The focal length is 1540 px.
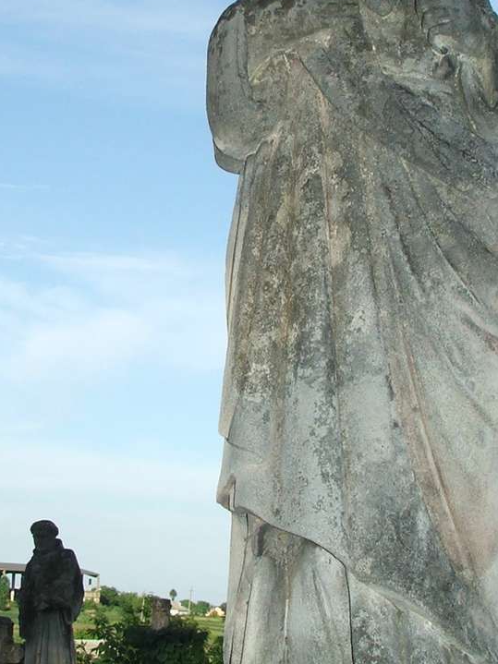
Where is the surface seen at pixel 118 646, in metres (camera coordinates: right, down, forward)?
(-1.61, 3.93, 19.51)

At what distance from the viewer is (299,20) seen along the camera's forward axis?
470cm

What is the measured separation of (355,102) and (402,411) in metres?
0.97

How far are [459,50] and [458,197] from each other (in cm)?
49

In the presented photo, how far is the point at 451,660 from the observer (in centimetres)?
424

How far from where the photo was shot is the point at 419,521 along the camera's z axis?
4.32m

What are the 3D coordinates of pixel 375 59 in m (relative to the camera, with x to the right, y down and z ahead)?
(0.39, -0.84, 4.71)

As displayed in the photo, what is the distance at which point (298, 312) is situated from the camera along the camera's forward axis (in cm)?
450

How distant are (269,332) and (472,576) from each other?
36.1 inches

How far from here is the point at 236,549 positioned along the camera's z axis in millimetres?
4534

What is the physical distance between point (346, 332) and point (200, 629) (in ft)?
53.8

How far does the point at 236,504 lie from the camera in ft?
14.6

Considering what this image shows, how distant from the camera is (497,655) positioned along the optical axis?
4304mm

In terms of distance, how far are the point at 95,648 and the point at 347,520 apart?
17403 millimetres

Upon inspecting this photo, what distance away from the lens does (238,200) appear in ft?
15.9

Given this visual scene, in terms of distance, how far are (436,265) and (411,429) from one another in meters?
0.50

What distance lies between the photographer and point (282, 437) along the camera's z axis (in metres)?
4.42

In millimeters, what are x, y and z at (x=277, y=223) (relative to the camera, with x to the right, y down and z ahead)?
(87, -326, 4644)
